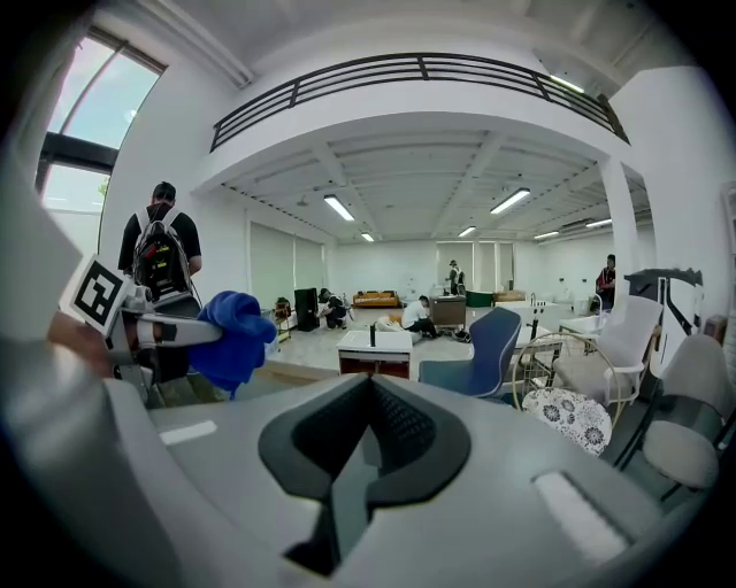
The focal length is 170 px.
Measured from the camera, the farther of the blue chair at (488, 346) and point (231, 287) is point (231, 287).
Along the camera's viewing axis, point (263, 234) is 3.42m out.
Relative to the camera, point (319, 138) sits at a depth of 1.29m.
The vector from the blue chair at (488, 346) to point (263, 234) has a length of 4.25m.
The Euclidean distance from point (319, 138) to point (370, 164) measures 1.03m.
In the real scene, point (368, 171) and point (330, 131) are separated by 1.21m, point to point.
Along the camera's viewing axis, point (385, 223) is 5.00m out.
